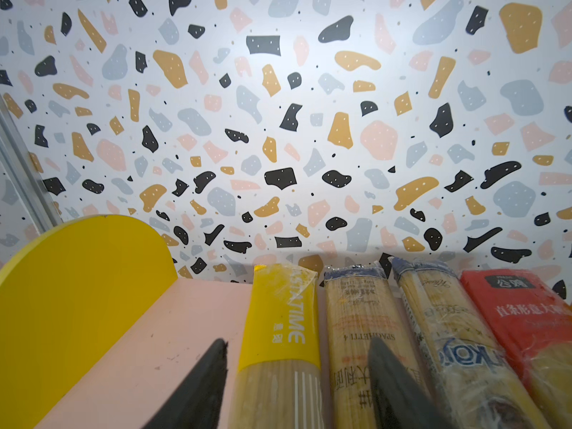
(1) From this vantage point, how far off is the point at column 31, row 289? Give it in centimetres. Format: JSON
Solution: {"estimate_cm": 21.2}
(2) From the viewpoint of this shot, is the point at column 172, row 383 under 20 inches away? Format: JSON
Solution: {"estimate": true}
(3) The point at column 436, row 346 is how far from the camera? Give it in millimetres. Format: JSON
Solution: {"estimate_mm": 202}
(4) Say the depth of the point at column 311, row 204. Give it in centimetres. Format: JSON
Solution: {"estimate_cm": 44.4}
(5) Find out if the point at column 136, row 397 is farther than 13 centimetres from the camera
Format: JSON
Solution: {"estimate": true}
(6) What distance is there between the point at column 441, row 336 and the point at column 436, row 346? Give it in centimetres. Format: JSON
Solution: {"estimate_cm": 1.0}
